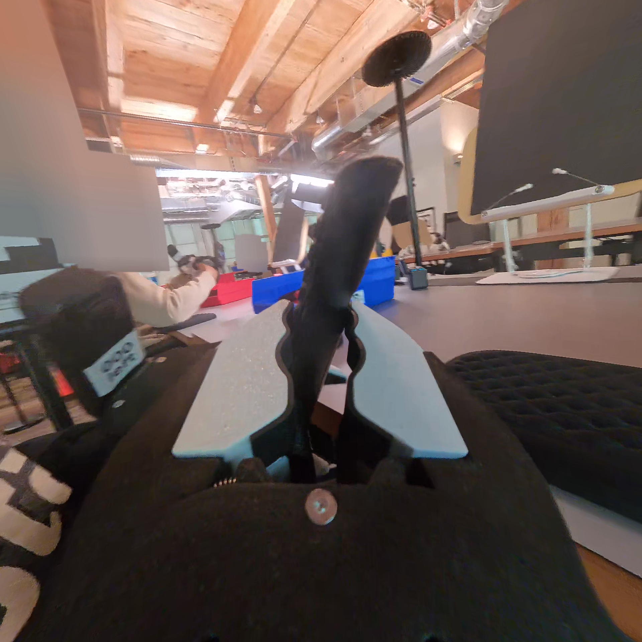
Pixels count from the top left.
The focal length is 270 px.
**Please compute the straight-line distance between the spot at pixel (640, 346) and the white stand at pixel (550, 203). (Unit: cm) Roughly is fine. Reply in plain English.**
They're about 42 cm apart.

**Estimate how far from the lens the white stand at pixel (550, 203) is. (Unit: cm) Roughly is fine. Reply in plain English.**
It's 54 cm away.

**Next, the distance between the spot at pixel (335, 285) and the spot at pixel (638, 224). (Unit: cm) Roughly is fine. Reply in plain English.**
They're about 186 cm apart.

